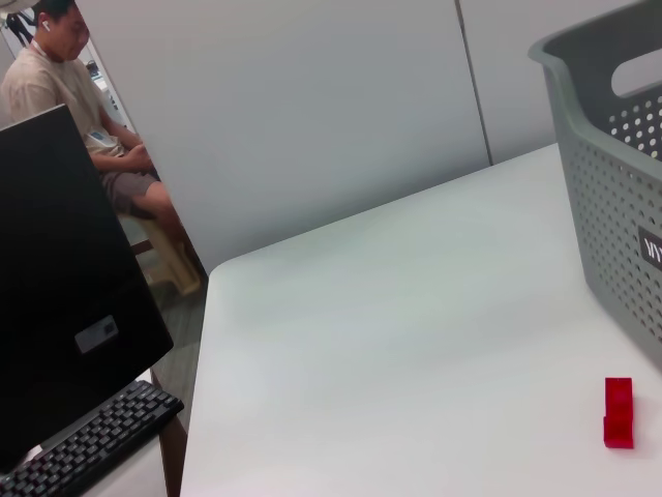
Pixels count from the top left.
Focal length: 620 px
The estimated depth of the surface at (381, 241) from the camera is 27 inches.
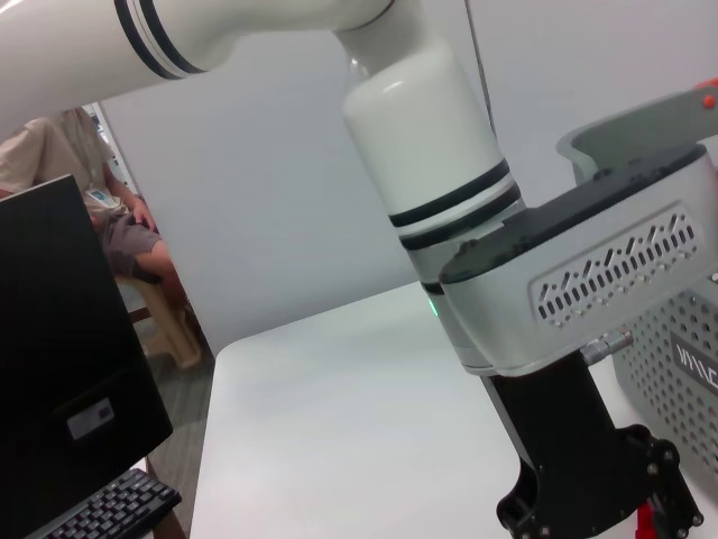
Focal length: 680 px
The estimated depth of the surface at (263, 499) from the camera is 20 inches.
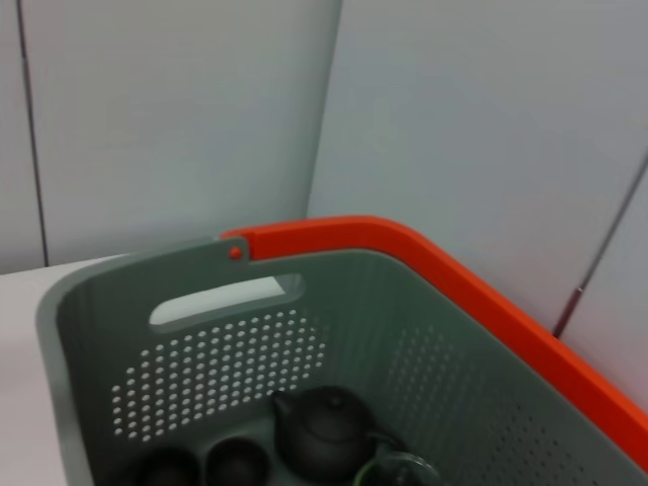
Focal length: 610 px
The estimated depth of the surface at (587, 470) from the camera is 14 inches.
